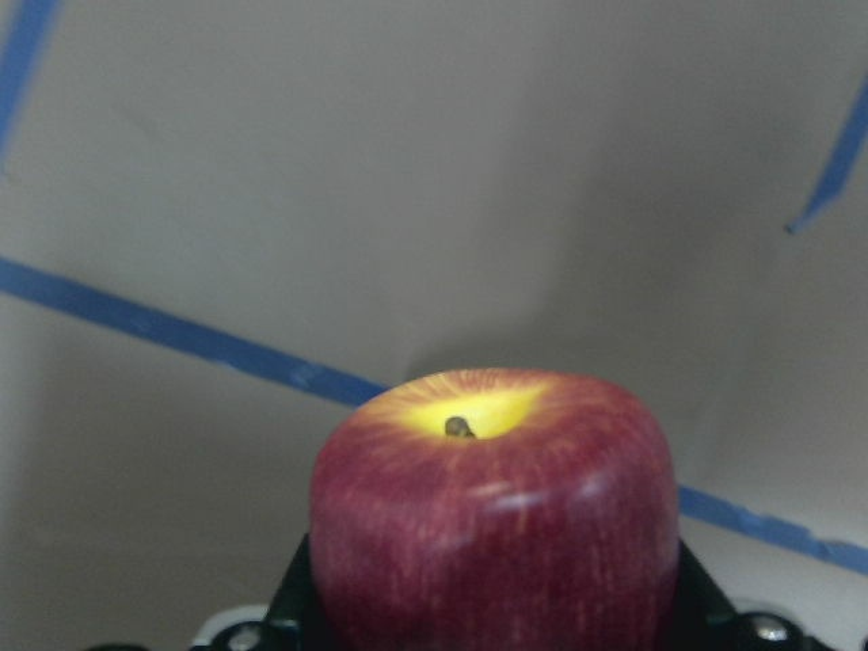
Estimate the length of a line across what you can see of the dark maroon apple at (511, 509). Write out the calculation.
Actual size ≈ 9.0 cm
Edge pixels: (311, 509), (676, 509)
Size in the image = 676 - 311 = 365 px
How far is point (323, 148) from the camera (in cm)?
18.4
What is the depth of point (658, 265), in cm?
20.4
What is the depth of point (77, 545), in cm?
19.0
